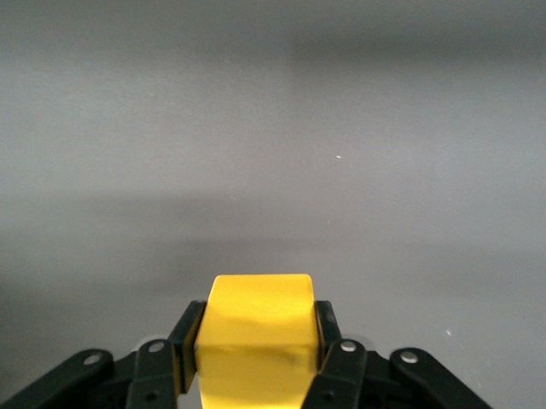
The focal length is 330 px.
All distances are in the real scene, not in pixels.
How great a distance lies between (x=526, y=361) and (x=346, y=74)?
0.408 m

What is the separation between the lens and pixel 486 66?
0.336 metres

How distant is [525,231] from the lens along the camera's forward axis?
36.9 centimetres

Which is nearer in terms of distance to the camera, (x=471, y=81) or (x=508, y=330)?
(x=471, y=81)

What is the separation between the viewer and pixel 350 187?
1.210ft

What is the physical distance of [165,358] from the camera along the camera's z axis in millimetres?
110

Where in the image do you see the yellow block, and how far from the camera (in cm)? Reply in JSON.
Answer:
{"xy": [256, 324], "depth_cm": 14.5}

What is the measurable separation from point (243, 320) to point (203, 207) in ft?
0.824

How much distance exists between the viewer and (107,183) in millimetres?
384

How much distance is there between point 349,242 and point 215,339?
0.268 meters

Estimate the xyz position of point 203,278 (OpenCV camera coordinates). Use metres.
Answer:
(-0.087, 0.088, 0.402)

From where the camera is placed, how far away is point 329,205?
0.374 m

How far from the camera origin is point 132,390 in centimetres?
8.7

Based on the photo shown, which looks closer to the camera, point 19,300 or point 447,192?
point 447,192

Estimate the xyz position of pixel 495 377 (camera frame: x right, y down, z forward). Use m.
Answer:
(0.275, 0.216, 0.409)

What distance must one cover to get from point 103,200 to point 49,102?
123mm

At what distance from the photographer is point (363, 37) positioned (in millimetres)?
336
